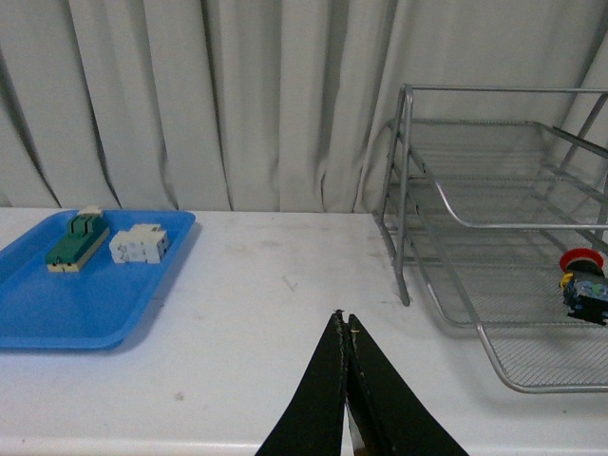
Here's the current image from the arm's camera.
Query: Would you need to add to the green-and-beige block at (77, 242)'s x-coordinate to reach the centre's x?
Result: Yes.
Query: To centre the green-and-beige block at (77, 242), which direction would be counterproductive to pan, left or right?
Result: Right.
